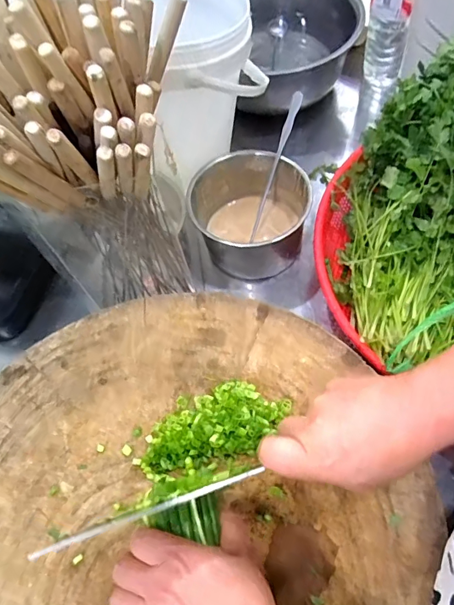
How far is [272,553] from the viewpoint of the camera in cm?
33.8

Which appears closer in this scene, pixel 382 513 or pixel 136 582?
pixel 136 582

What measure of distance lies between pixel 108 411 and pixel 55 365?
0.245 feet

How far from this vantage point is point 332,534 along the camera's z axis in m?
0.338

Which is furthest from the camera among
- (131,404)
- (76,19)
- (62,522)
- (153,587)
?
(131,404)

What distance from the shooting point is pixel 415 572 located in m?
0.309

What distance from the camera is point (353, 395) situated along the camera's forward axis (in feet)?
0.898

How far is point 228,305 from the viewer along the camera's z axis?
1.503 feet

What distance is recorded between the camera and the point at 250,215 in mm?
637

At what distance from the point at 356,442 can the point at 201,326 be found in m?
0.235

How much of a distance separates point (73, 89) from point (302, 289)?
35.2cm

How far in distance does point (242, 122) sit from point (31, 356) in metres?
0.495

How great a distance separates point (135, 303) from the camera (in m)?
0.474

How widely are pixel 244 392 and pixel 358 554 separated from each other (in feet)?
0.547

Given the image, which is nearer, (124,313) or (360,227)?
(124,313)

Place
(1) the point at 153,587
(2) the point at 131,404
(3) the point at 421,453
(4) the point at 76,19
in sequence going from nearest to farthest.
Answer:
(3) the point at 421,453 → (1) the point at 153,587 → (4) the point at 76,19 → (2) the point at 131,404

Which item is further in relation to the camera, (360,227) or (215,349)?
(360,227)

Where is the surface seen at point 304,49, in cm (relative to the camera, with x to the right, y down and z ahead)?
(13.4, -41.4, 76.5)

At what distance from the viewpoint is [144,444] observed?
1.315 feet

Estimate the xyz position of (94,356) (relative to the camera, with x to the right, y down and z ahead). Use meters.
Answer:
(-0.128, 0.056, 0.452)

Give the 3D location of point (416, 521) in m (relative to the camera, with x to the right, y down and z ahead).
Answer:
(0.155, 0.180, 0.325)

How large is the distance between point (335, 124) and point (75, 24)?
520mm

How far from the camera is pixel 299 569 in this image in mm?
329
